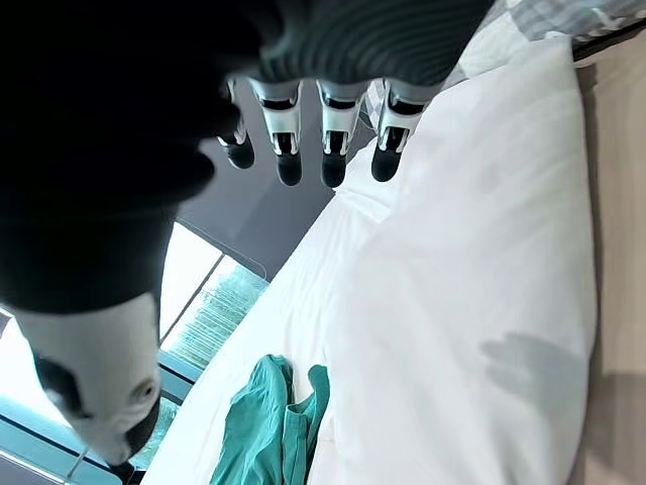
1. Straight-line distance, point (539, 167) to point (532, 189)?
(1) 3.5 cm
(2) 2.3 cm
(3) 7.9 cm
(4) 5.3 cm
2
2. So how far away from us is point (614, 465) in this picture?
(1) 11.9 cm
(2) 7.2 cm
1
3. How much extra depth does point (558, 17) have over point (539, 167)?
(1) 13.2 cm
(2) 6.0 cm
2
